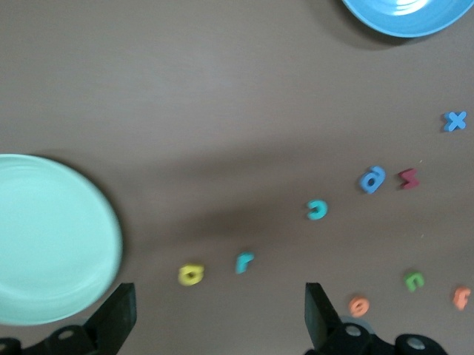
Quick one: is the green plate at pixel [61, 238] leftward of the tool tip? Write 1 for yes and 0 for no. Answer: 1
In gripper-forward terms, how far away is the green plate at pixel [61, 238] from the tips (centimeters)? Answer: around 16.4 cm
